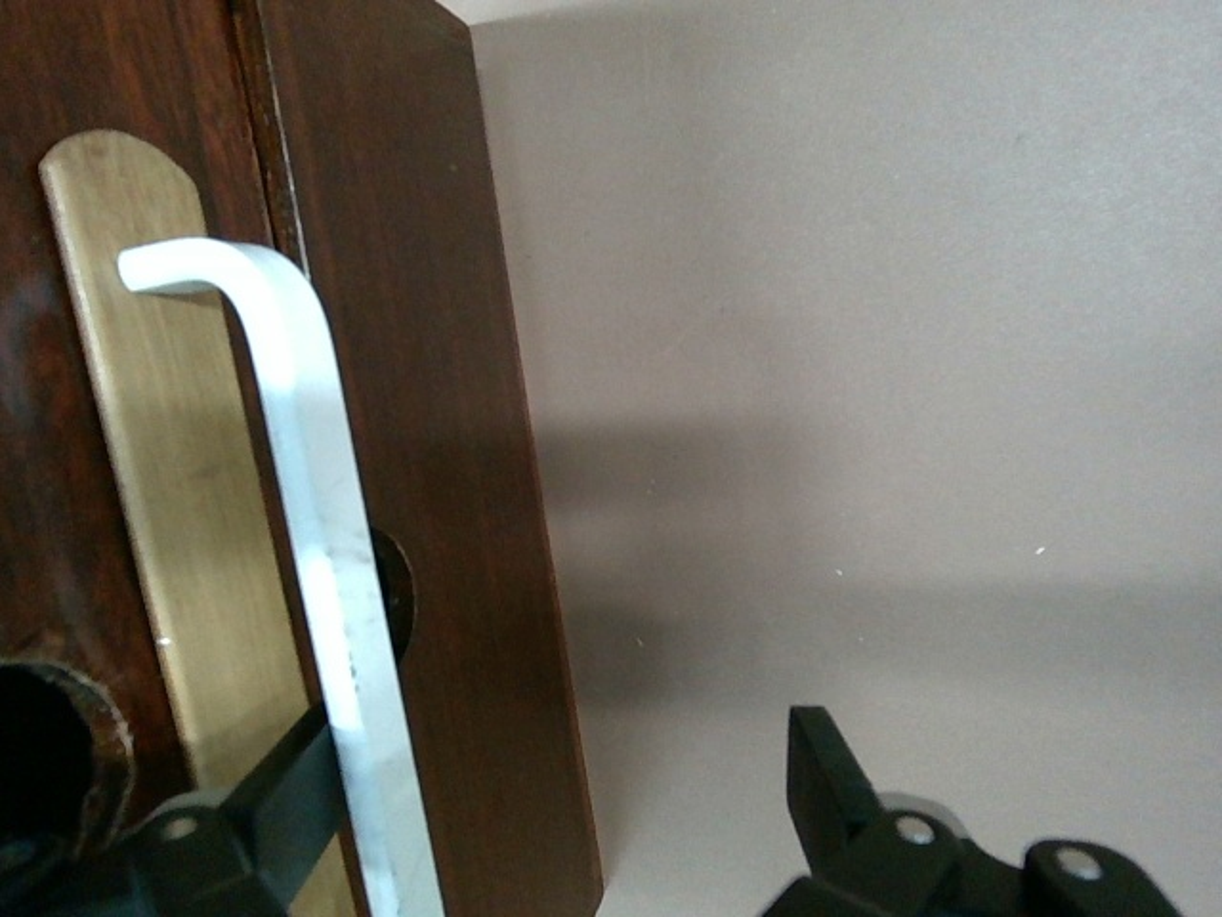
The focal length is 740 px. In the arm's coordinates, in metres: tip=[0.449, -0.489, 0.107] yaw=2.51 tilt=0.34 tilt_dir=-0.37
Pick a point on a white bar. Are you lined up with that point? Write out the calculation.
White bar: pixel (346, 595)
Going straight down, the gripper lands at: (692, 581)
Error right in the image ≈ -0.025 m
Error up in the image ≈ 0.046 m
Image right, in the arm's axes = (cos(yaw), sin(yaw)) = (cos(2.51), sin(2.51)) = (-0.807, 0.590)
Image up, in the arm's axes = (-sin(yaw), cos(yaw)) = (-0.590, -0.807)
Move = error right * image right + error up * image up = -0.025 * (-0.807, 0.590) + 0.046 * (-0.590, -0.807) = (-0.007, -0.052) m
New position = tip + move = (0.449, -0.489) + (-0.007, -0.052) = (0.442, -0.541) m
Length of the move = sqrt((-0.007)^2 + (-0.052)^2) = 0.052 m
Lined up (within 0.02 m)? 0.052 >= 0.02, so no
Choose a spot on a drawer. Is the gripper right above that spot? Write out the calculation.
Drawer: pixel (77, 575)
Going straight down, the gripper lands at: (692, 581)
Error right in the image ≈ -0.060 m
Error up in the image ≈ 0.053 m
Image right, in the arm's axes = (cos(yaw), sin(yaw)) = (cos(2.51), sin(2.51)) = (-0.807, 0.590)
Image up, in the arm's axes = (-sin(yaw), cos(yaw)) = (-0.590, -0.807)
Move = error right * image right + error up * image up = -0.060 * (-0.807, 0.590) + 0.053 * (-0.590, -0.807) = (0.017, -0.078) m
New position = tip + move = (0.449, -0.489) + (0.017, -0.078) = (0.466, -0.567) m
Length of the move = sqrt(0.017^2 + (-0.078)^2) = 0.080 m
Lined up (within 0.02 m)? 0.080 >= 0.02, so no
